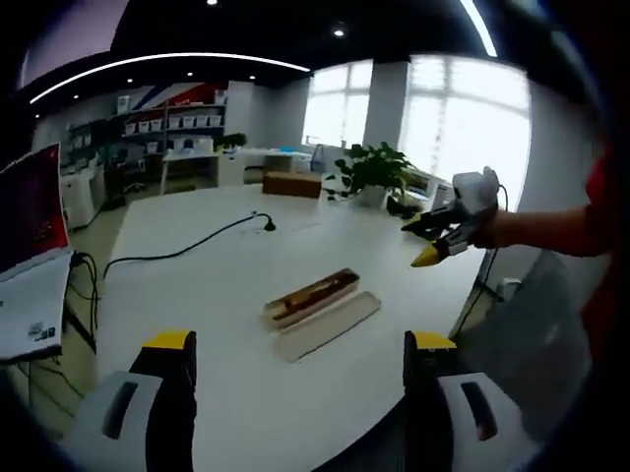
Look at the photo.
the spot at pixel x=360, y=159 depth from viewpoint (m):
1.1
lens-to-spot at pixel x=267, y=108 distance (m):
5.2
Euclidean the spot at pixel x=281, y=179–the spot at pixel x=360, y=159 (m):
0.4
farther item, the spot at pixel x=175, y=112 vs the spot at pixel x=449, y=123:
spot at pixel x=175, y=112
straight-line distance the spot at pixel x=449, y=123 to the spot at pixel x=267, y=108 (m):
5.0
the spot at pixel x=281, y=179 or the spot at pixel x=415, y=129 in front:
spot at pixel x=281, y=179
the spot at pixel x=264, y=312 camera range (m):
0.4
